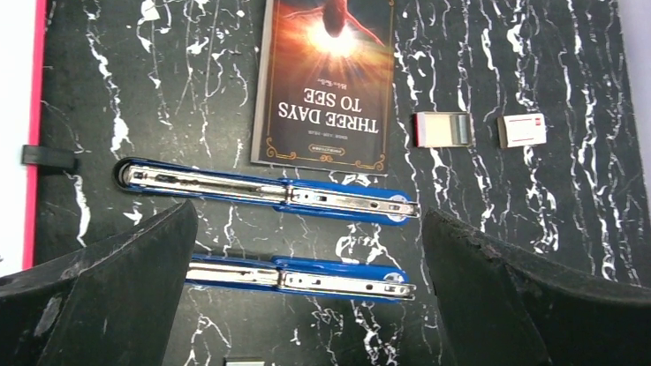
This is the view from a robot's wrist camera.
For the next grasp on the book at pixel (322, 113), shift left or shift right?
right
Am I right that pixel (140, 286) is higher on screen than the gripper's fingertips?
no
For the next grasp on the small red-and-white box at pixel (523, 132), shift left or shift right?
right
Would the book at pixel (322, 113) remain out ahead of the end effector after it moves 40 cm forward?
no
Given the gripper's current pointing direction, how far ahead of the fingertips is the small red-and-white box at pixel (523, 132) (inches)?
10.0 in
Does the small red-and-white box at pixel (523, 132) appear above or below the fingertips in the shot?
above
